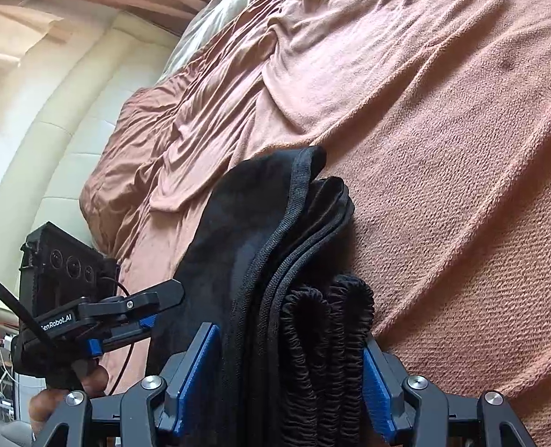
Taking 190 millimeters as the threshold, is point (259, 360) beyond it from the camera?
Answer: no
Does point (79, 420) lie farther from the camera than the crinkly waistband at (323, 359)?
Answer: no
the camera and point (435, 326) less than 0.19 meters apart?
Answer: yes
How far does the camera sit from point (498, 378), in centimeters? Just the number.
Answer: 6.8
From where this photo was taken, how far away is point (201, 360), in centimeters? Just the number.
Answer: 8.7
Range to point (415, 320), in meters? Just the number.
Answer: 0.104
